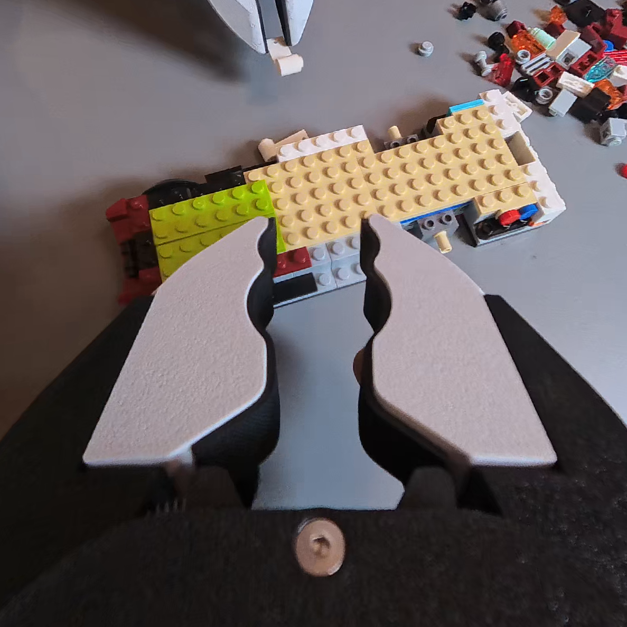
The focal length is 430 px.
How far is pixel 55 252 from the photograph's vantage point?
18.9 centimetres

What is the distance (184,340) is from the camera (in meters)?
0.085

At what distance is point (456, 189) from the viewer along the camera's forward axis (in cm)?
16.9

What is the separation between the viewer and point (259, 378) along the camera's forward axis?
0.078 m

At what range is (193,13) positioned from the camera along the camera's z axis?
0.710 ft

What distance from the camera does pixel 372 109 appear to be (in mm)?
201

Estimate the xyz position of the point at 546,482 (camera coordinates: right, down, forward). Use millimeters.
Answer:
(33, 23, 64)

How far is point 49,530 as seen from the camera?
0.198 ft

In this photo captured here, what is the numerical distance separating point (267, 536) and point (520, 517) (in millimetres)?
33

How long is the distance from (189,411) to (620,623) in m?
0.059

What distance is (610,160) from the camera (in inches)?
7.55

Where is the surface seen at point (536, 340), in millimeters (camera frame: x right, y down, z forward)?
(44, 4, 83)

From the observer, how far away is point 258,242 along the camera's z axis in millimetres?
111

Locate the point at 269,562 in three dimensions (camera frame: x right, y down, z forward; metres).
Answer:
(-0.005, 0.027, 0.053)
